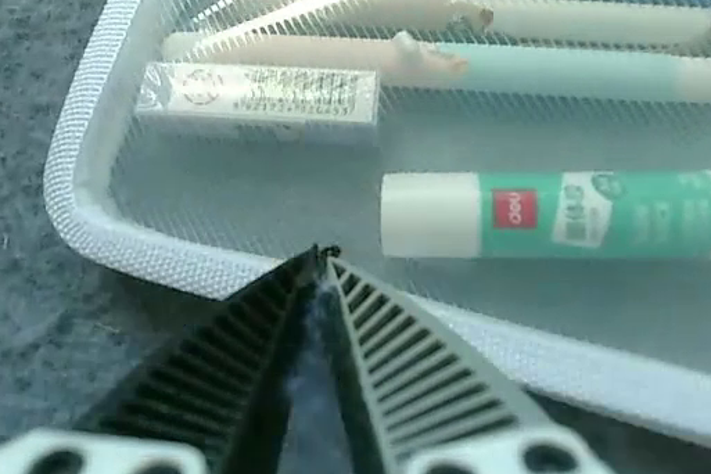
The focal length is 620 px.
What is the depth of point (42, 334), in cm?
16.1
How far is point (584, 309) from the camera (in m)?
0.144
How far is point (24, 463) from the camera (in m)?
0.072
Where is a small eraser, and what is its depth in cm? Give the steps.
Position in the image: (259, 96)
Edge pixels: (139, 97), (377, 108)
Apparent size = sqrt((377 - 139)^2 + (108 - 97)^2) = 238 px
Real size ≈ 6.3 cm
Distance = focal length * real size / apparent size = 620 * 6.3 / 238 = 16.4 cm
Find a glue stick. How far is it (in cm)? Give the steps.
Position in the image: (581, 214)
Edge pixels: (581, 172), (581, 258)
Apparent size = 258 - 172 = 86 px
Real size ≈ 1.9 cm
Distance = focal length * real size / apparent size = 620 * 1.9 / 86 = 13.7 cm
